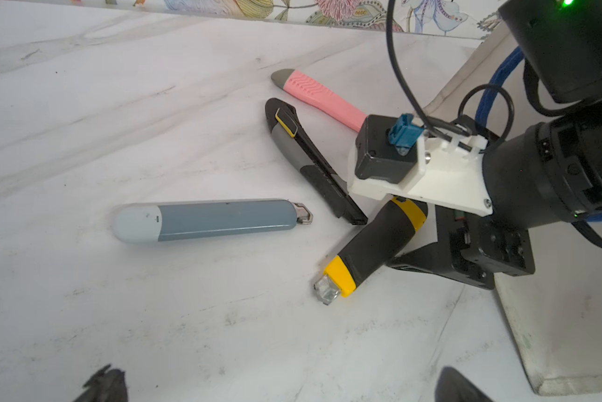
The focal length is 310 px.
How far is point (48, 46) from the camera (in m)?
0.31
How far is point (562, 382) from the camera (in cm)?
26.5
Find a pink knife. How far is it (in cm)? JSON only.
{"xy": [289, 79], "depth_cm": 36.6}
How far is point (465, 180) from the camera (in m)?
0.20
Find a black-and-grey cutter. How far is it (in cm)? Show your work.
Location: (298, 149)
Edges: (267, 100), (351, 223)
Size in pixels = sqrt((351 - 267)^2 + (223 - 100)^2) = 149 px
Physical size ≈ 14.7 cm
Distance from the camera = focal length * physical size / size in pixels = 310 * 14.7 / 149 = 30.6 cm
